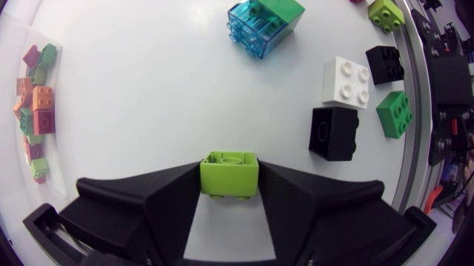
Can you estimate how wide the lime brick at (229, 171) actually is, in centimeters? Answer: 3.1
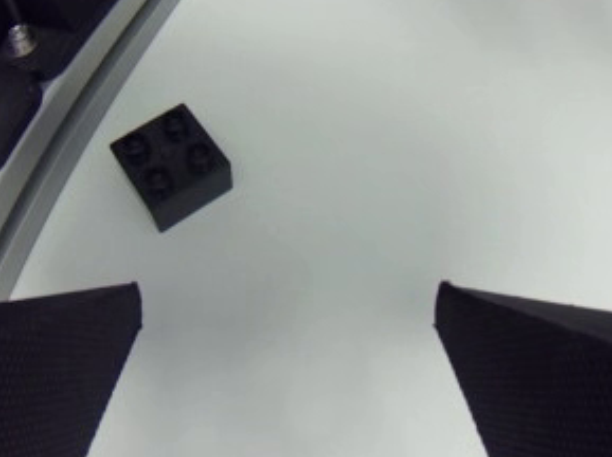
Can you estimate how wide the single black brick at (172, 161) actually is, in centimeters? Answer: 3.1
